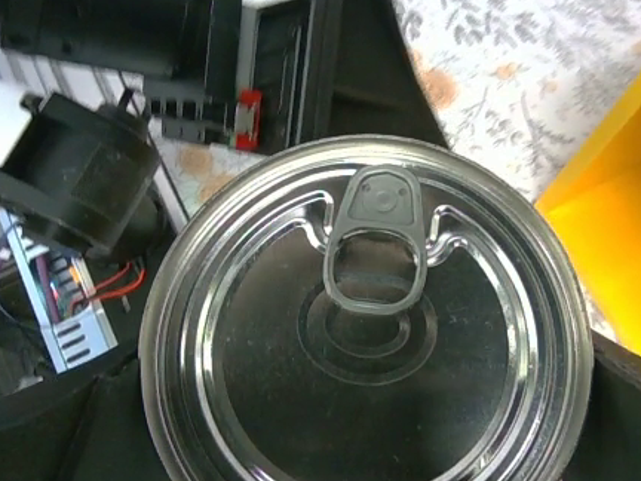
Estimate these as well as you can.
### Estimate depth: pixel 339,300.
11.3 centimetres.

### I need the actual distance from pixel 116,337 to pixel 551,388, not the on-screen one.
38.9 centimetres.

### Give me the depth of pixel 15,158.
32.5 centimetres.

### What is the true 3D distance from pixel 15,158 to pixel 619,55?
48.3 centimetres.

